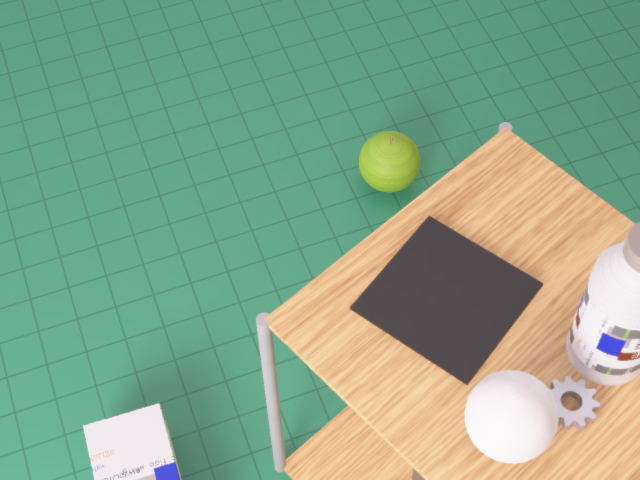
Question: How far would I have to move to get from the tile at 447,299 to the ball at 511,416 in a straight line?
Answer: 124 millimetres

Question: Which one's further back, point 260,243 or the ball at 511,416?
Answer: point 260,243

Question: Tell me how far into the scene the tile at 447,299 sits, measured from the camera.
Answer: 729 millimetres

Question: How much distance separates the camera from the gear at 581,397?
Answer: 681 millimetres

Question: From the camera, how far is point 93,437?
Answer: 898 millimetres

